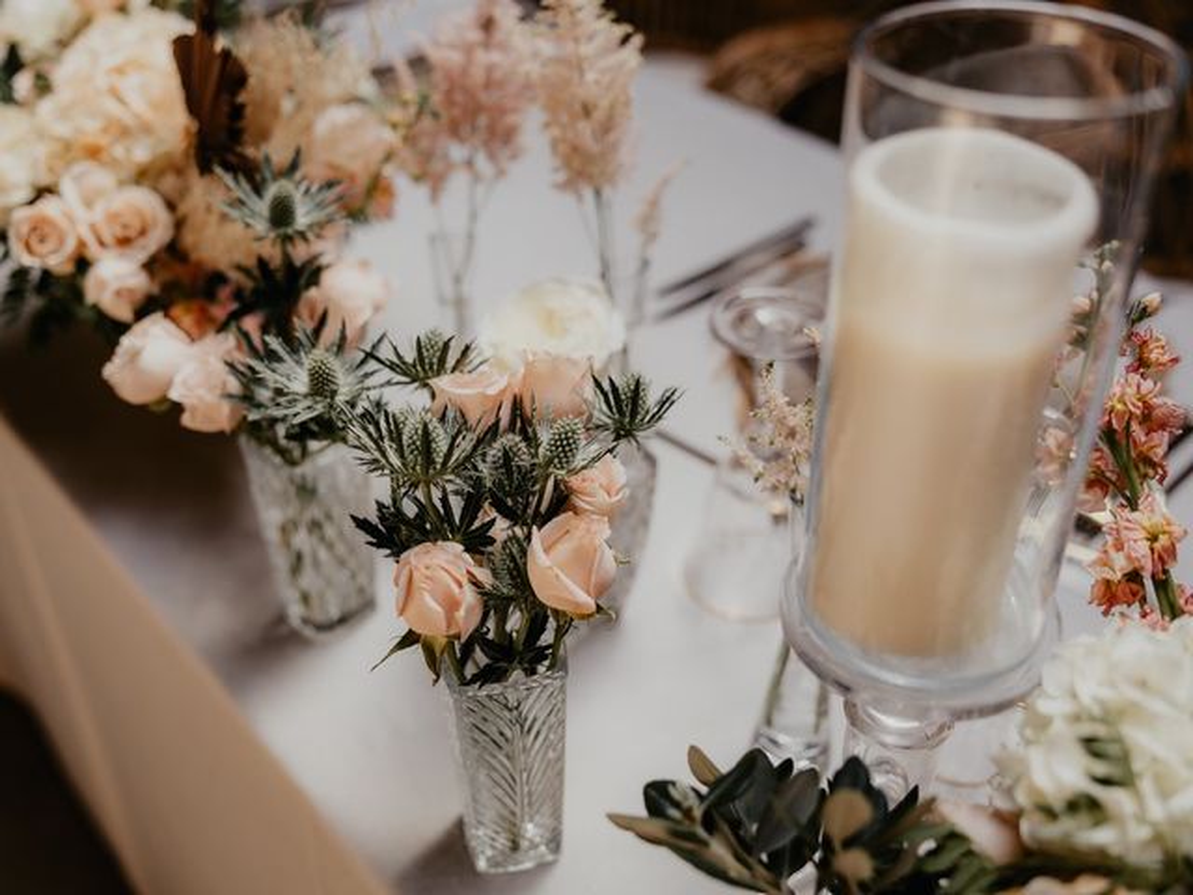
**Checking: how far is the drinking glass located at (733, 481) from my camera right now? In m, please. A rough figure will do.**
0.96

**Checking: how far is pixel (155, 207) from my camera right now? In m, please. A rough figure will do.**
0.95

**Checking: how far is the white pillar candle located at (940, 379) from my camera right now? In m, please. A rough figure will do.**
0.62

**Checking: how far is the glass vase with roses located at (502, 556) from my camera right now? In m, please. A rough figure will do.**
0.71

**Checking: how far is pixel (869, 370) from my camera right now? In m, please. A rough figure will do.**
0.64

